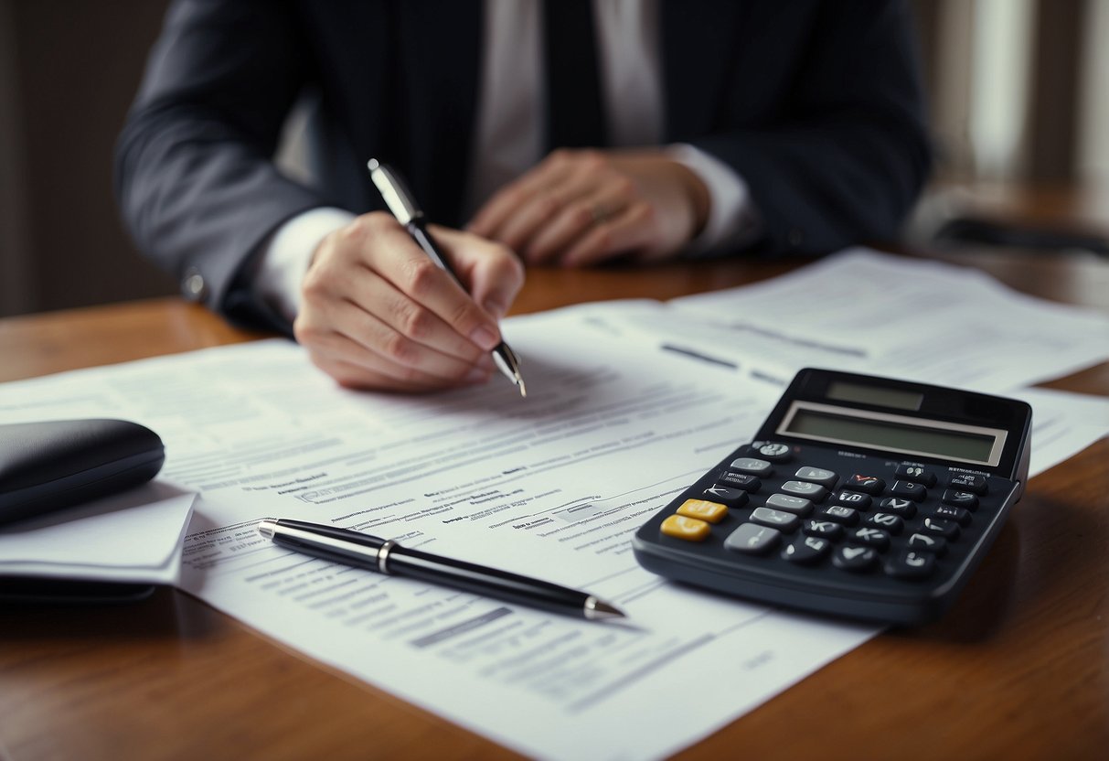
| the shirt cuff at x=294, y=256 / point x=729, y=16 distance | 49.2 cm. |
| the pen barrel at x=485, y=580 / the black pen on table at x=431, y=568 distance | 2.0 cm. |
| the calculator at x=852, y=501 / point x=541, y=96 distance | 71.7 cm. |
| point x=237, y=20 / point x=1105, y=608 distance | 74.0 cm. |
